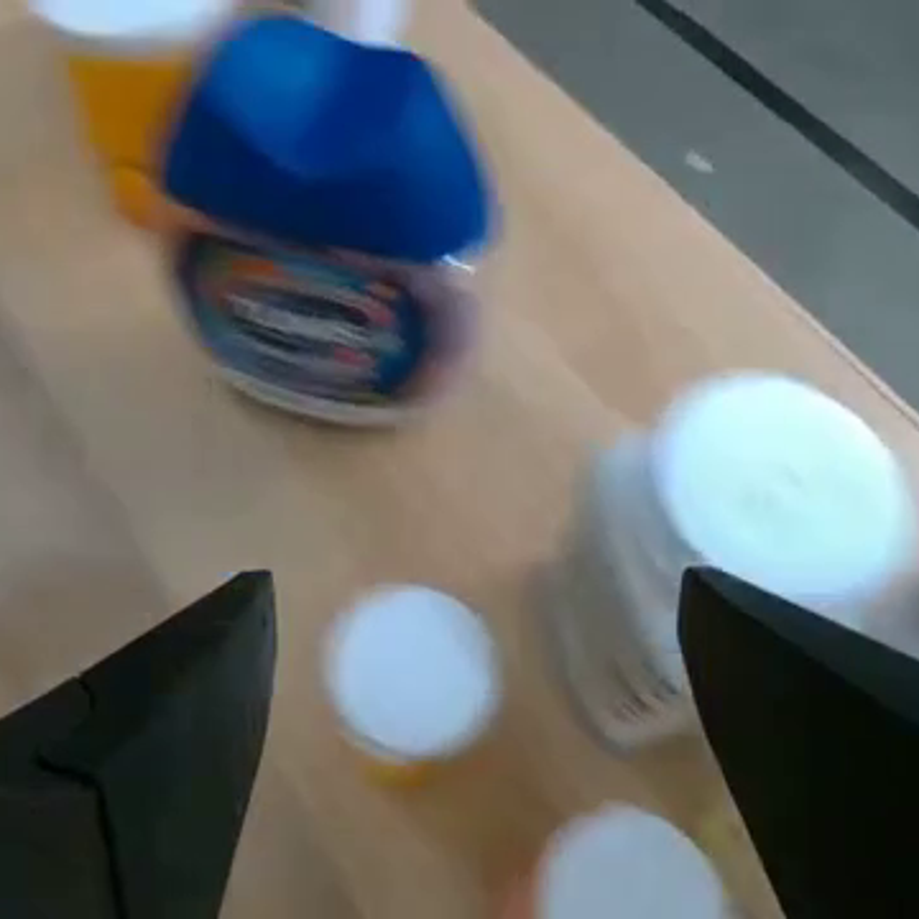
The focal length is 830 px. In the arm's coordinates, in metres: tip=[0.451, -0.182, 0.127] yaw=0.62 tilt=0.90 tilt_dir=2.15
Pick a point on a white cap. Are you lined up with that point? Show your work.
White cap: pixel (409, 662)
Going straight down, the gripper lands at: (470, 658)
Offset right in the image: about -0.010 m
Offset up in the image: about 0.000 m
Image right, in the arm's axes = (cos(yaw), sin(yaw)) = (cos(0.62), sin(0.62)) = (0.814, 0.581)
Image up, in the arm's axes = (-sin(yaw), cos(yaw)) = (-0.581, 0.814)
Move = offset right * image right + offset up * image up = -0.010 * (0.814, 0.581) + 0.000 * (-0.581, 0.814) = (-0.008, -0.006) m
Goal = tip + move = (0.451, -0.182) + (-0.008, -0.006) = (0.443, -0.188) m
Length of the move = sqrt((-0.008)^2 + (-0.006)^2) = 0.010 m
Lined up (within 0.02 m)? 0.010 < 0.02, so yes
